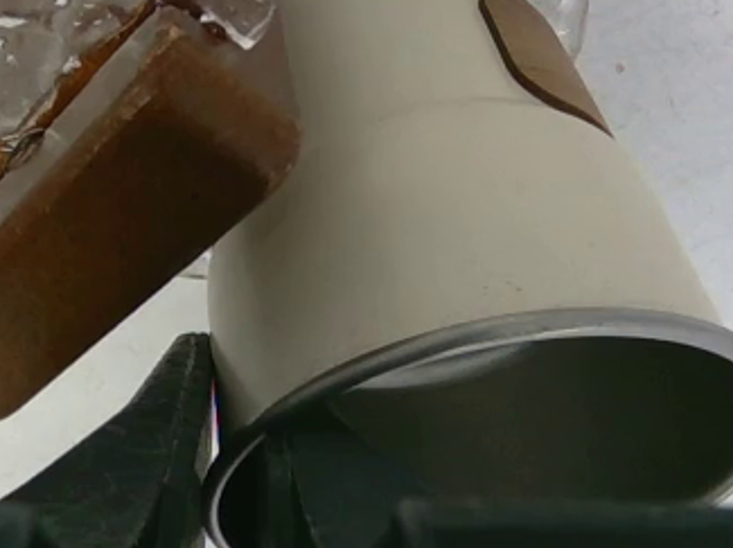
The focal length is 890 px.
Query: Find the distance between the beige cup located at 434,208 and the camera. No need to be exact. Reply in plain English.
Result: Roughly 4 inches.
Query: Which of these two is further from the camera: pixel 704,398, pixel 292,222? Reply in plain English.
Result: Pixel 704,398 is the farther one.
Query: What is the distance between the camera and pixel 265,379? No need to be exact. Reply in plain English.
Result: It's 4 inches away.
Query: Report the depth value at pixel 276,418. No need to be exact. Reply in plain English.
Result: It's 4 inches away.
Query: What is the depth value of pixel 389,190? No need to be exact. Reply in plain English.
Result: Looks like 4 inches.
